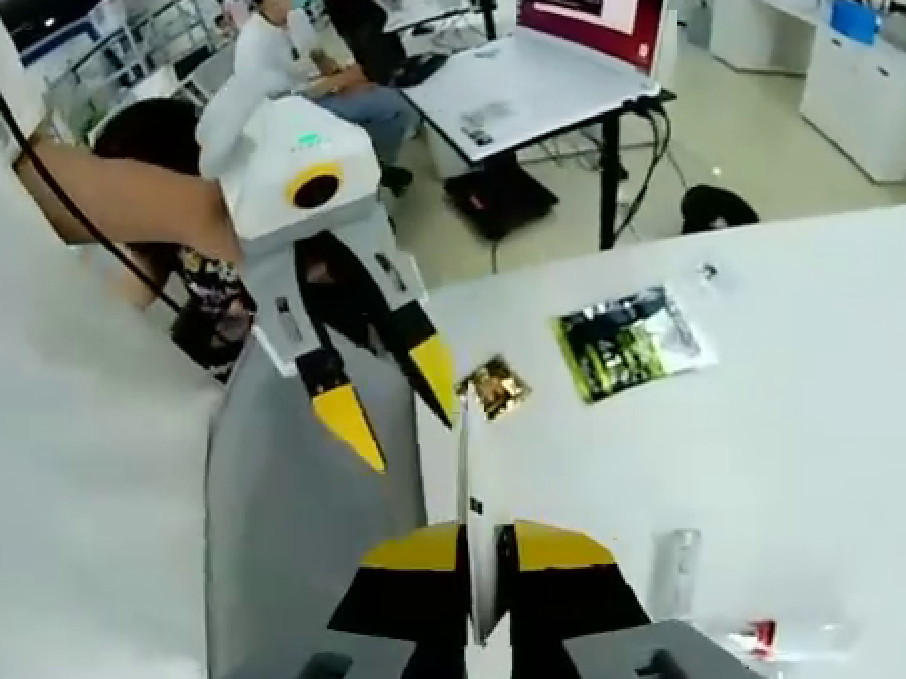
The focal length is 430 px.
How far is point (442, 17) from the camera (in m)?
1.010
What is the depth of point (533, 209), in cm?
166.5
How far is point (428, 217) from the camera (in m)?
1.821
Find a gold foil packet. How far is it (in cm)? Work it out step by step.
Pixel: (499, 388)
Opposite edges: (476, 370), (511, 409)
Span in pixels = sqrt((511 - 476)^2 + (409 - 370)^2) = 52 px
Physical span ≈ 5.7 cm
Distance from the camera = focal length * physical span / span in pixels = 430 * 5.7 / 52 = 47.1 cm
